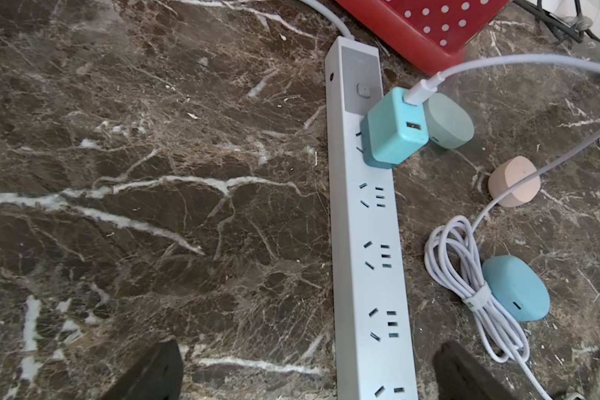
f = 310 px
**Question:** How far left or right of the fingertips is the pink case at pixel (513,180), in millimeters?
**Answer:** 211 mm to the right, roughly.

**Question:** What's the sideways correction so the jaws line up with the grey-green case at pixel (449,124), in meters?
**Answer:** 0.142 m to the right, roughly.

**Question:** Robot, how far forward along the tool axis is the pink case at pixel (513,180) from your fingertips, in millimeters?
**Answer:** 218 mm more.

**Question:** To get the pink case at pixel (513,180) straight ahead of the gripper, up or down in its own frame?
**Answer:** Go down.

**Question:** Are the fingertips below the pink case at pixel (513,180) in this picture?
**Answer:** Yes.

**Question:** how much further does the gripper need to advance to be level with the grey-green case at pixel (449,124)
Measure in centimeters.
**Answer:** 23.5 cm ahead.

